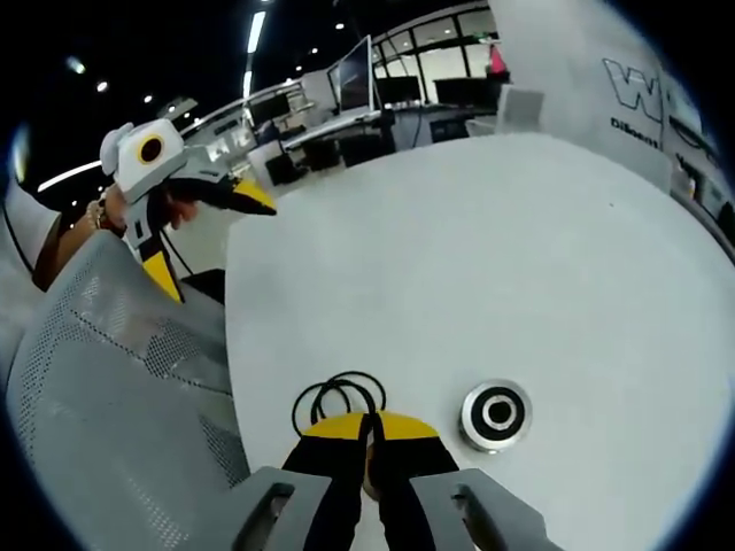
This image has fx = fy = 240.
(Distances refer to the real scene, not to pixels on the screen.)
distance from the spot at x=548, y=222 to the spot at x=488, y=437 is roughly 272 mm
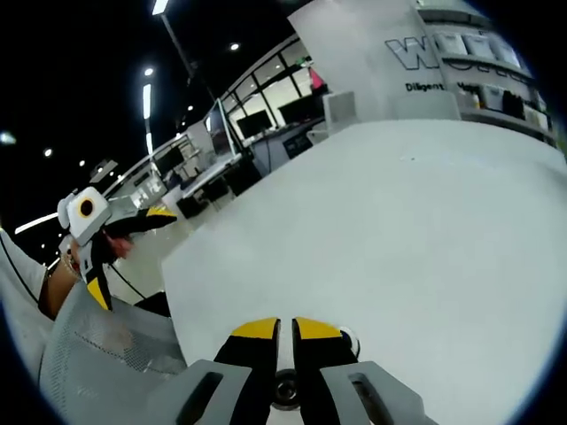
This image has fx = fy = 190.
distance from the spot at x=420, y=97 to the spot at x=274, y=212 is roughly 1097 mm
